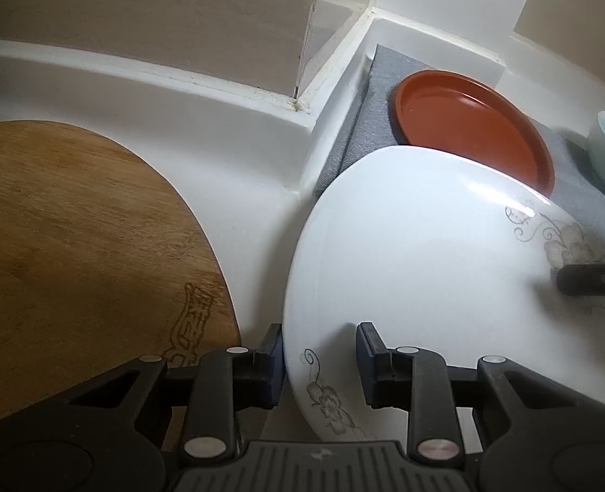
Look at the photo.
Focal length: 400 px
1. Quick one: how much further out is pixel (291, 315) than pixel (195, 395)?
Approximately 7.2 cm
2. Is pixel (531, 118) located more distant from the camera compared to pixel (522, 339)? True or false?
True
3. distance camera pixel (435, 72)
Approximately 31.8 cm
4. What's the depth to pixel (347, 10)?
Approximately 25.3 cm
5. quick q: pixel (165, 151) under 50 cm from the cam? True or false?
True
